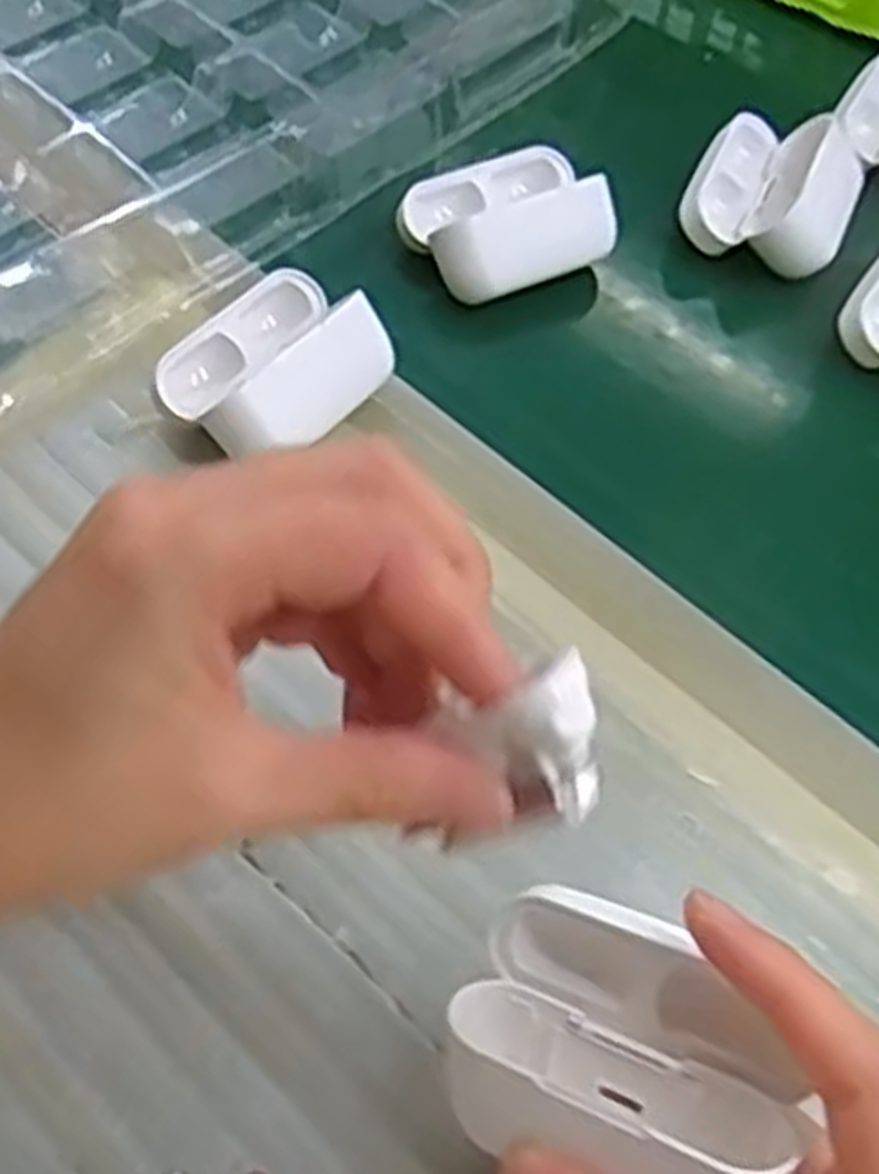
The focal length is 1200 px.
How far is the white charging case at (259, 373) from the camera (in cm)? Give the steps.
Edge pixels: (184, 422), (360, 290)
True size ≈ 6.6 cm
Apparent size = √((360 - 184)² + (422 - 290)²) = 220 px
Distance from the camera = focal length · true size / apparent size = 1200 · 6.6 / 220 = 36.0 cm
